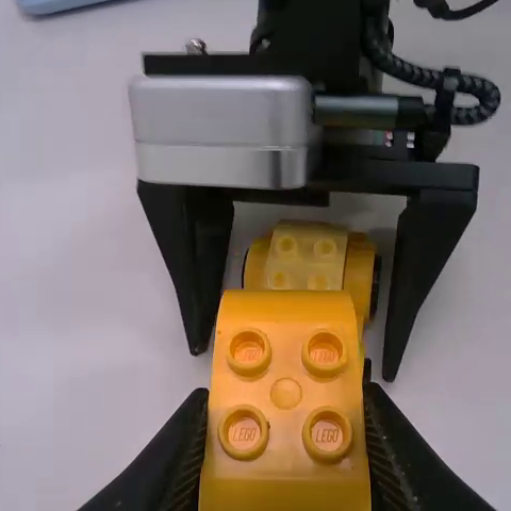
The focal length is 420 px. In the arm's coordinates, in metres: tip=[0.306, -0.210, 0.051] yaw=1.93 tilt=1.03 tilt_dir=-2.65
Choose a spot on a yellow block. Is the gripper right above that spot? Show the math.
Yellow block: pixel (285, 437)
Spot straight below the gripper: (285, 410)
Gap right in the image ≈ 0.002 m
Gap up in the image ≈ -0.007 m
Image right, in the arm's axes = (cos(yaw), sin(yaw)) = (cos(1.93), sin(1.93)) = (-0.352, 0.936)
Image up, in the arm's axes = (-sin(yaw), cos(yaw)) = (-0.936, -0.352)
Move = gap right * image right + gap up * image up = 0.002 * (-0.352, 0.936) + (-0.007) * (-0.936, -0.352) = (0.006, 0.004) m
New position = tip + move = (0.306, -0.210) + (0.006, 0.004) = (0.312, -0.206) m
Length of the move = sqrt(0.006^2 + 0.004^2) = 0.007 m
Lined up (within 0.02 m)? 0.007 < 0.02, so yes
